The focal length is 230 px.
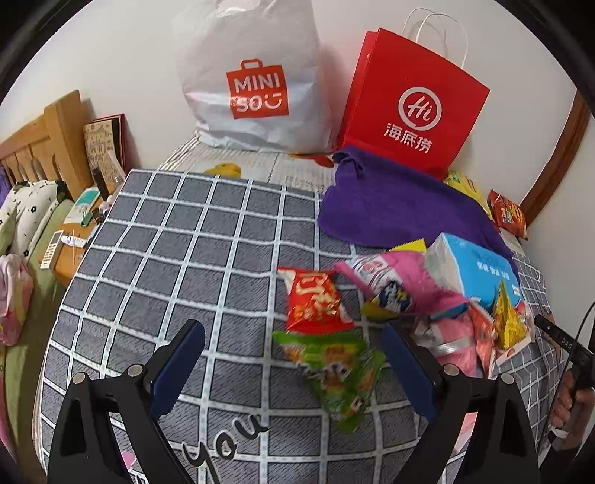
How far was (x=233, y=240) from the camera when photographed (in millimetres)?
225

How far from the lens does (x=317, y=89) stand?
0.896 ft

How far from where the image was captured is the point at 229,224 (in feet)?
0.775

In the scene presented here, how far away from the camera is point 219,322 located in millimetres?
171

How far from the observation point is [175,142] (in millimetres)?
485

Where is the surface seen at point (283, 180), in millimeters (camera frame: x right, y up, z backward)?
(-15, 111, -312)

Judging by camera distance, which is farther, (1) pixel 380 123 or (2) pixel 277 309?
(1) pixel 380 123

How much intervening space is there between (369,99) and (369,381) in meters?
0.393

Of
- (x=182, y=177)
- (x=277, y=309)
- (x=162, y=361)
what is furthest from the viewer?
(x=182, y=177)

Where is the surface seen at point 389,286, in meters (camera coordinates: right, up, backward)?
(0.077, -0.022, -0.173)

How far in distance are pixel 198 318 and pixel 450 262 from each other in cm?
24.6

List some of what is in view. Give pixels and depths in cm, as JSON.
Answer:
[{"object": "white shopping bag", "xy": [252, 74], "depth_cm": 24.8}, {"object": "bed", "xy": [156, 261], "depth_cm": 19.1}, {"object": "green snack packet", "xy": [334, 372], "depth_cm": 12.5}, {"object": "red snack packet", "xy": [316, 301], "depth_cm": 17.7}]

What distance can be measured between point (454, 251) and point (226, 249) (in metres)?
0.238

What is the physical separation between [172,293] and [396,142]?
41.6 cm

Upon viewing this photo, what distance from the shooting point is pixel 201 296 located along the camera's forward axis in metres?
0.181

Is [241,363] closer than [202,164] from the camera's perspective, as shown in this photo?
Yes

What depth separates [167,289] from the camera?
0.177 m

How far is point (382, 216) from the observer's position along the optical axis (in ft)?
0.970
